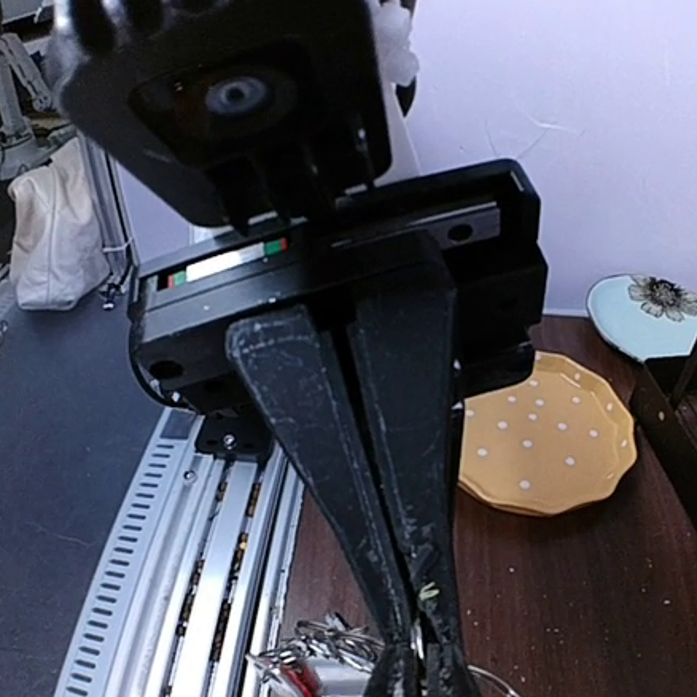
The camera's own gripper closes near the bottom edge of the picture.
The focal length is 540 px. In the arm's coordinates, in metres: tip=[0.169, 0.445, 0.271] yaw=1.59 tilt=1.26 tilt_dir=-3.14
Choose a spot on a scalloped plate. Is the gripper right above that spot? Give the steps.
Scalloped plate: pixel (549, 441)
Going straight down, the gripper lands: below the image
Gap right in the image ≈ 0.129 m
Gap up in the image ≈ 0.281 m
Image right, in the arm's axes = (cos(yaw), sin(yaw)) = (cos(1.59), sin(1.59)) = (-0.019, 1.000)
Image up, in the arm's axes = (-sin(yaw), cos(yaw)) = (-1.000, -0.019)
Move = gap right × image right + gap up × image up = 0.129 × (-0.019, 1.000) + 0.281 × (-1.000, -0.019) = (-0.283, 0.124) m
Goal = tip + move = (0.169, 0.445) + (-0.283, 0.124) = (-0.114, 0.569) m
Length of the move = √((-0.283)² + 0.124²) = 0.309 m
Lined up (within 0.02 m)? 0.309 ≥ 0.02, so no
